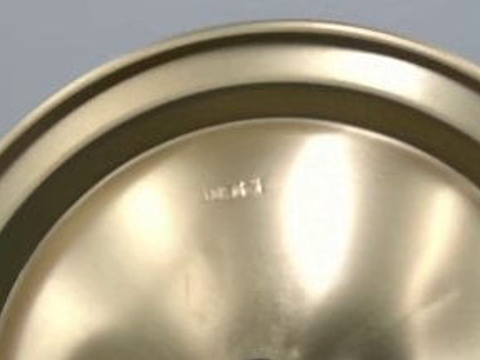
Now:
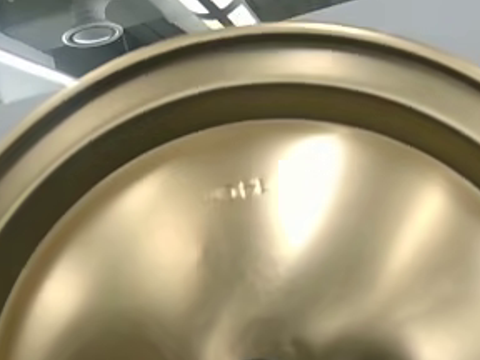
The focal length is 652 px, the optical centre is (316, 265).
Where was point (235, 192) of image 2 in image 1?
moved
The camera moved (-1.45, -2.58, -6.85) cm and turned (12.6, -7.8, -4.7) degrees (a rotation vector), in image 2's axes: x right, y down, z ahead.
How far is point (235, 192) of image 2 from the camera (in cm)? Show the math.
In image 1: it moved, so can't triangulate
Depth: about 16.0 cm
